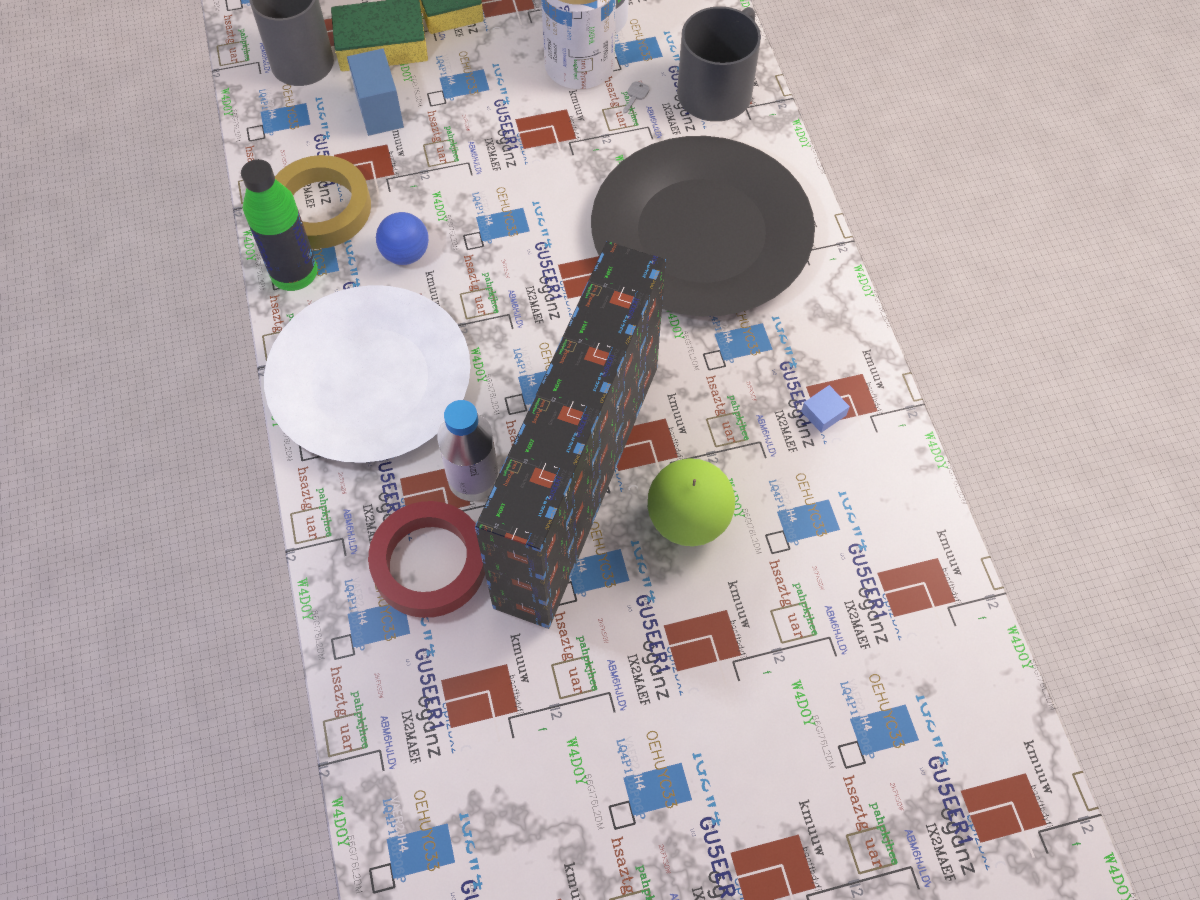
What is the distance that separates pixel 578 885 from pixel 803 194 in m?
0.77

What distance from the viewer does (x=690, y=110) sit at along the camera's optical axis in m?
1.45

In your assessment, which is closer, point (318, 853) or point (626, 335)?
point (626, 335)

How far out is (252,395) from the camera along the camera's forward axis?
2.04 metres

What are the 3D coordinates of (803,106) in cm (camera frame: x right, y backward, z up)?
(37.9, -232.5, 63.9)

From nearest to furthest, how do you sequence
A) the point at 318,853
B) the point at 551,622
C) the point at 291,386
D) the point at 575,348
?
the point at 575,348 < the point at 551,622 < the point at 291,386 < the point at 318,853

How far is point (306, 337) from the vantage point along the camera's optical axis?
1300 mm

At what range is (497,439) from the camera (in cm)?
126.0

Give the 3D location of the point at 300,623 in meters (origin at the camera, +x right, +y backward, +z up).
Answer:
(-0.281, -1.171, -0.163)

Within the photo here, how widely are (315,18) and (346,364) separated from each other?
1.374ft

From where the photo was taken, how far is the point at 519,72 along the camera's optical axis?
4.868ft

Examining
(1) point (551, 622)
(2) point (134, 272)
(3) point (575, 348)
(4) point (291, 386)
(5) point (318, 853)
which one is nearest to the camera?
(3) point (575, 348)

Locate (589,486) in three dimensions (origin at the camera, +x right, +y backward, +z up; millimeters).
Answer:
(-9, -1125, -33)

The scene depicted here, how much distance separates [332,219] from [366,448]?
0.28 metres

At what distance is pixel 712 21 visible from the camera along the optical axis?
1.43 metres

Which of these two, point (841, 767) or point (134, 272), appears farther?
point (134, 272)

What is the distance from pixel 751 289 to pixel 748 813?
1.782 ft

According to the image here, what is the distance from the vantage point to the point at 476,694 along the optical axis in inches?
44.88

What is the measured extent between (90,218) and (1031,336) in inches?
64.65

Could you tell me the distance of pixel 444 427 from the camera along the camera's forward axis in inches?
44.97

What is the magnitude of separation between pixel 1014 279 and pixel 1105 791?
2.847 feet

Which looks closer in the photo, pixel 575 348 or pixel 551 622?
pixel 575 348

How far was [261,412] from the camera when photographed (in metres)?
2.03
